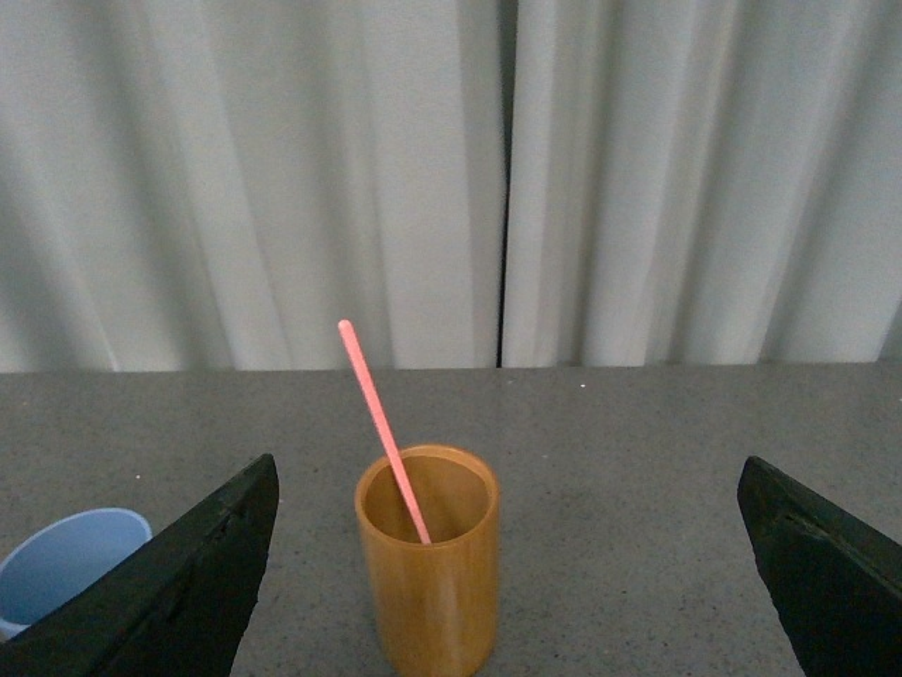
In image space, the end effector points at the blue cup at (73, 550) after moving down.
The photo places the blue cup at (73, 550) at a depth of three hundred thirty-three millimetres.
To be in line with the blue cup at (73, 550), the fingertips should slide two hundred thirty-five millimetres to the left.
